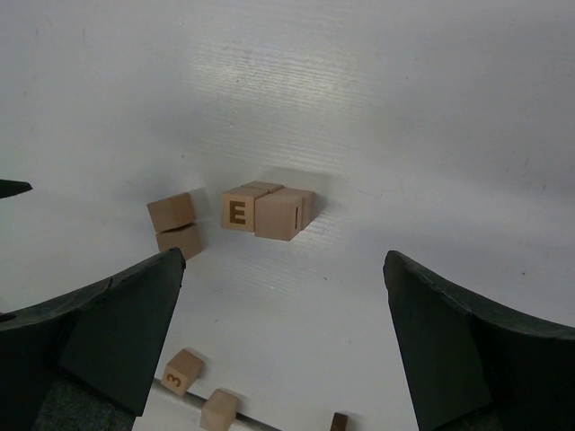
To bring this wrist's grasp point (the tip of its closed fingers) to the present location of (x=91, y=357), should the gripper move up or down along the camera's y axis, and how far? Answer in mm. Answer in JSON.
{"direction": "down", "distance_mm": 17}

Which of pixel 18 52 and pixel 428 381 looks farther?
pixel 18 52

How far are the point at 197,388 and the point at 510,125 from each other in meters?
0.420

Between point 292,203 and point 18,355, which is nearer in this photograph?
point 18,355

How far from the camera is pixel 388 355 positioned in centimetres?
33.2

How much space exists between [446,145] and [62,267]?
46.0 centimetres

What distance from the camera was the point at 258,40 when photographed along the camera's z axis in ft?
0.994

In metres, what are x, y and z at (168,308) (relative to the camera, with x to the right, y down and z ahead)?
(-0.049, 0.036, 0.135)

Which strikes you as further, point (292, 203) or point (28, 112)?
point (28, 112)

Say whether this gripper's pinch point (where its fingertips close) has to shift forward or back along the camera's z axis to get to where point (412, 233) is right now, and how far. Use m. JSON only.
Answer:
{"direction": "forward", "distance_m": 0.151}

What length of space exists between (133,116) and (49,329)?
33.3 centimetres

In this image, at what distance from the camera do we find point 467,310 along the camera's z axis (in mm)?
84

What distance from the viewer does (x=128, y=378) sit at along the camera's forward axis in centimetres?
10.4

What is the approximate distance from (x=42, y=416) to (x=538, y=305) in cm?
32.6

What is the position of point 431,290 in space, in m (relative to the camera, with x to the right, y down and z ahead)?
(0.038, 0.021, 0.098)

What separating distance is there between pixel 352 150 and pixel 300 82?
73 millimetres

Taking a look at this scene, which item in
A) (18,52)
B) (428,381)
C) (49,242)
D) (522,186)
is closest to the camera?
(428,381)

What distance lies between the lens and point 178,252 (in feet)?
0.482

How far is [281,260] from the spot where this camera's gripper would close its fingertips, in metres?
0.197

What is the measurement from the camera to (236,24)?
305 millimetres

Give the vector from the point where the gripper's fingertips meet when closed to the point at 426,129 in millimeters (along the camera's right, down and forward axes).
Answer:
(109, -85, 129)

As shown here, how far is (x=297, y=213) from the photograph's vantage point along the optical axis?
280mm

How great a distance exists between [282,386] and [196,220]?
0.657 ft

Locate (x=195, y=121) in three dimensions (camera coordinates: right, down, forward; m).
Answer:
(-0.095, -0.088, 0.339)

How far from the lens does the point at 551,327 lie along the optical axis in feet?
0.236

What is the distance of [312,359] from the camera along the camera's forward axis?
35.9 centimetres

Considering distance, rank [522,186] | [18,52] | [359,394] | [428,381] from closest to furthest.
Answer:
[428,381], [522,186], [359,394], [18,52]
